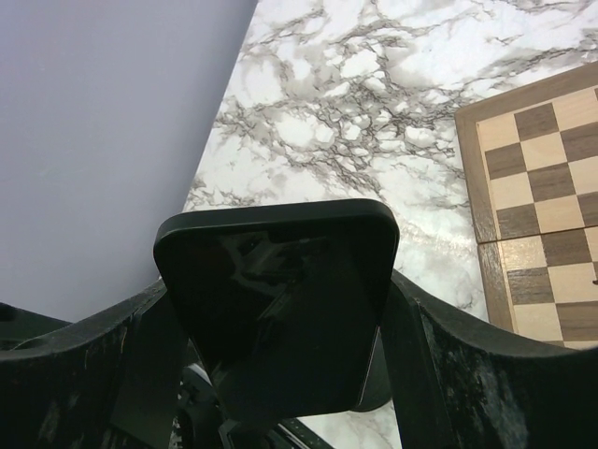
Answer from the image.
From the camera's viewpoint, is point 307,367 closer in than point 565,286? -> yes
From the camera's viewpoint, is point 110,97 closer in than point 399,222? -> no
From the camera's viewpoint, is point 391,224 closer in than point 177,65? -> yes
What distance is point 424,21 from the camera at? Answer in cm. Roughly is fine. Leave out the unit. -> 45
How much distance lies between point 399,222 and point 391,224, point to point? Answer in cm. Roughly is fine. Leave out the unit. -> 33
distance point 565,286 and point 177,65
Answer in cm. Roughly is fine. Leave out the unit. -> 63
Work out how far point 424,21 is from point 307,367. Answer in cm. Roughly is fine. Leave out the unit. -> 45
